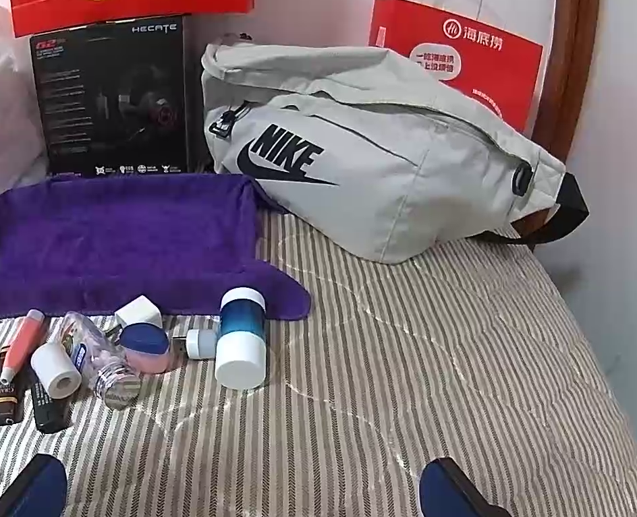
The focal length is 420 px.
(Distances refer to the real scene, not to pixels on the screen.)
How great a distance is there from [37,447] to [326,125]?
0.390 meters

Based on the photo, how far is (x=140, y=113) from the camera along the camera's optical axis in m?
0.490

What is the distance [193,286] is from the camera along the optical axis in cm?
32.4

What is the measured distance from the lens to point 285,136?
1.452ft

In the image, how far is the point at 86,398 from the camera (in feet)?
0.835

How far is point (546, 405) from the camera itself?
1.027 ft

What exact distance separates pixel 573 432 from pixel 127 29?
63.5cm

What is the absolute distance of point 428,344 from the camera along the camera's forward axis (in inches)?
13.81

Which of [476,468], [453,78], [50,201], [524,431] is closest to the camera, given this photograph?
[476,468]

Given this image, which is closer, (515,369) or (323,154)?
(515,369)

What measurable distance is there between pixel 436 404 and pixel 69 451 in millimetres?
270

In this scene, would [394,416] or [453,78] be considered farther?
[453,78]

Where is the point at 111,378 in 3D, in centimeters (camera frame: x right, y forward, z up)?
(-13.7, 24.3, -7.7)

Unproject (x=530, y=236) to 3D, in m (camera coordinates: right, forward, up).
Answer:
(0.280, 0.500, 0.041)

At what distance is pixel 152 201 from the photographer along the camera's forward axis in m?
0.474

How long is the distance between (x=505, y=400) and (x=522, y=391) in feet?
0.079

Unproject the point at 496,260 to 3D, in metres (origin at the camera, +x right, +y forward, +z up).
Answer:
(0.225, 0.492, 0.006)

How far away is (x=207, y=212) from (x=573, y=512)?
46.7cm

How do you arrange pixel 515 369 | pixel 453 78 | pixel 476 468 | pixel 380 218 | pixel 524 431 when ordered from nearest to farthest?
pixel 476 468 < pixel 524 431 < pixel 515 369 < pixel 380 218 < pixel 453 78

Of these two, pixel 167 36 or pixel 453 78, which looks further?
pixel 453 78

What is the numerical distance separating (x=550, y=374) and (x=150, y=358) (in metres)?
0.355

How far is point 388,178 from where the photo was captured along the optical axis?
0.383 metres

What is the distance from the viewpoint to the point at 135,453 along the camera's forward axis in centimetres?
22.5
